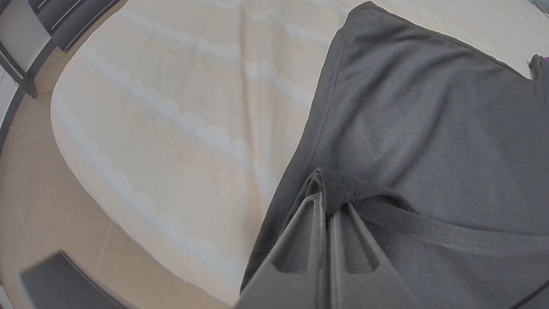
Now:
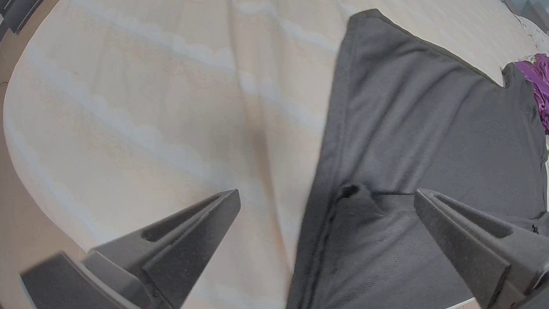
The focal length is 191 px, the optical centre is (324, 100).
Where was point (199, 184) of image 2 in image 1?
[199, 143]
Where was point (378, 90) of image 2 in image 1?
[370, 74]
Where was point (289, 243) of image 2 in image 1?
[266, 205]
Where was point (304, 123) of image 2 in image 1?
[295, 100]
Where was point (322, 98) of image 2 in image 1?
[314, 81]
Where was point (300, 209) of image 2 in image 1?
[280, 174]
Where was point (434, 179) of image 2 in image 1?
[437, 165]
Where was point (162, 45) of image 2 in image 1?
[189, 45]
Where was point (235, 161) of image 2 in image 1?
[231, 127]
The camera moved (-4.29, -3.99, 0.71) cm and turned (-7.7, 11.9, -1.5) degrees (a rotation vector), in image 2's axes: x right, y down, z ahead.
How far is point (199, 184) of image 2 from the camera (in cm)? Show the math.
Match in image 1: (199, 143)
Lens distortion: too large to triangulate
Depth by eye ~ 10.3 cm
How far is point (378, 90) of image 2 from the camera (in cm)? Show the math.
Match in image 1: (370, 74)
Lens distortion: small
Corrected for the turn = (370, 74) rotated by (7.7, -11.9, 1.5) degrees = (331, 49)
Parallax in x = 331 - 378 = -47 px
Pixels from centre = 331 - 324 = 7 px
Depth = (focal length * move right - pixels from centre * move ahead) / parallax = (191 * (-4.29) - 7 * 0.71) / (-47) = (-819.39 - 4.97) / (-47) = -824.36 / (-47) = 17.5 cm
